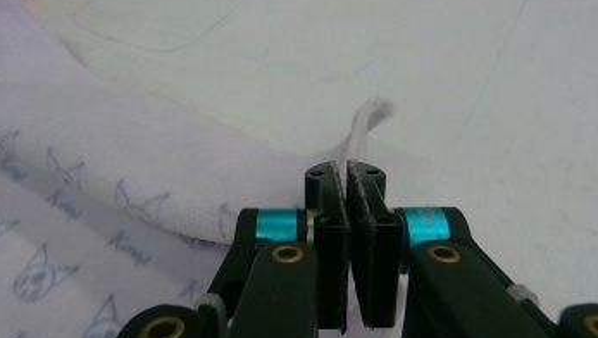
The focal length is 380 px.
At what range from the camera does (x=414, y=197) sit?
18.3 cm

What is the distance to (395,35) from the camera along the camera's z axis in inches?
10.49

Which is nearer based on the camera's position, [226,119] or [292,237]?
[292,237]

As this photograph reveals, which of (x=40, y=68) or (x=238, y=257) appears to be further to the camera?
(x=40, y=68)

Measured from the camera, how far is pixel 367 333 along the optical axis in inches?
5.79

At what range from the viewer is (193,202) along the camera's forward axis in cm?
16.9

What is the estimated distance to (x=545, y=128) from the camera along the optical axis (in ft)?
0.655

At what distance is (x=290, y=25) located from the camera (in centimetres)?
29.0

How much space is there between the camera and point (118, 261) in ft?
0.596

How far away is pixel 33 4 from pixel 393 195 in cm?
39.5

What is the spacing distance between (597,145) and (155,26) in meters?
0.316

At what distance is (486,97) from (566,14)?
0.105 meters

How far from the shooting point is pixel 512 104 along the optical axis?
0.213m

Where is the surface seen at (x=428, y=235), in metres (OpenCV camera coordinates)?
(0.028, 0.014, 0.079)

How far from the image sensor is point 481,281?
2.43 inches

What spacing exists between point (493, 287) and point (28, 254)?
21.6 cm

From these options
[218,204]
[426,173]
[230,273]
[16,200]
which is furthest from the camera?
[16,200]

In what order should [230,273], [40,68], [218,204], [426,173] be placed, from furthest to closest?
[40,68]
[426,173]
[218,204]
[230,273]

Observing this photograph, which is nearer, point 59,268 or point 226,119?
point 59,268

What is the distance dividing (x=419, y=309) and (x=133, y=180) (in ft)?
0.482

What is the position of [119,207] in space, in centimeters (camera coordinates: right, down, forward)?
(-8.7, 1.9, 18.1)

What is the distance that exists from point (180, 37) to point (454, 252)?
0.286m

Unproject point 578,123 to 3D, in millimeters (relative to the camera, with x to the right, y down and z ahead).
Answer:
(150, -25, 199)
